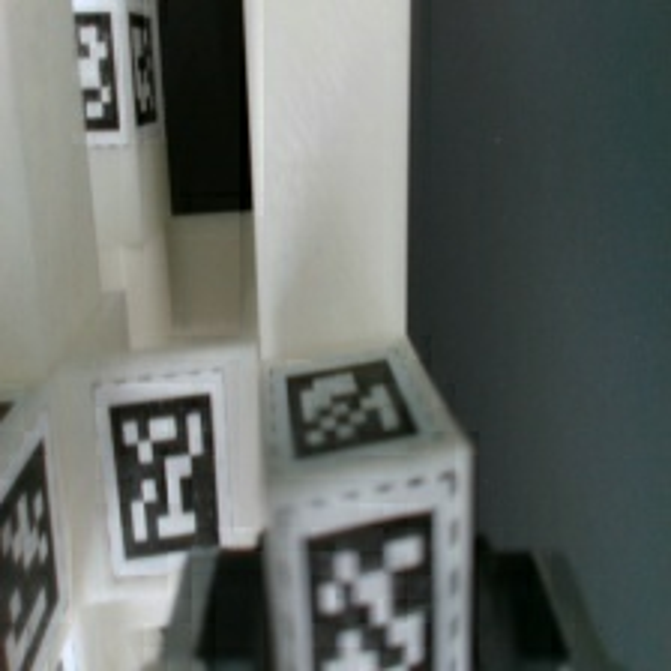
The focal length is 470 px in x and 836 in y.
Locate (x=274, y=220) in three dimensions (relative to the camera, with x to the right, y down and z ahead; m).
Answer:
(-0.013, -0.012, 0.095)

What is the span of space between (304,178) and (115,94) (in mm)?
83

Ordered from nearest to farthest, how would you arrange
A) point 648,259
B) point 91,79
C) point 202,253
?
point 91,79 → point 202,253 → point 648,259

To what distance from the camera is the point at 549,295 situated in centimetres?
21.3

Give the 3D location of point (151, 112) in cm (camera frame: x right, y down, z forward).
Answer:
(-6.5, -4.2, 16.4)

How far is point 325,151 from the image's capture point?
0.09 meters

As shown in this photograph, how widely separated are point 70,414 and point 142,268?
7.5cm

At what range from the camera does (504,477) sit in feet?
0.74

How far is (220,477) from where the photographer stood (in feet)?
0.34

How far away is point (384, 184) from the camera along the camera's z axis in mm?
96

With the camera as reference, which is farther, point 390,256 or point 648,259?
point 648,259

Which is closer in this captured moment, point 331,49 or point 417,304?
point 331,49

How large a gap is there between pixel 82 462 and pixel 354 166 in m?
0.06

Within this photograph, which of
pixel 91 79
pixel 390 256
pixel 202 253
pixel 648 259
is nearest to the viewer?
pixel 390 256

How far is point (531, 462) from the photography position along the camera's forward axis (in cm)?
22.6

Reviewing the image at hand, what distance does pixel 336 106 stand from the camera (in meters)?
0.09

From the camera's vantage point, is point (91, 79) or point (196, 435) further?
point (91, 79)

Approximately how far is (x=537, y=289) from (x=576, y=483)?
62 millimetres

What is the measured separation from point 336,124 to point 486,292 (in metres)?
0.13

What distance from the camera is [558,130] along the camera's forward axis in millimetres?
201

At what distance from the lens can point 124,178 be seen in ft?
0.49

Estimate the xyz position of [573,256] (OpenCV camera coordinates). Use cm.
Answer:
(10.4, -1.9, 21.2)

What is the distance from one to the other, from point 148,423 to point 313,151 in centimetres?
4.9
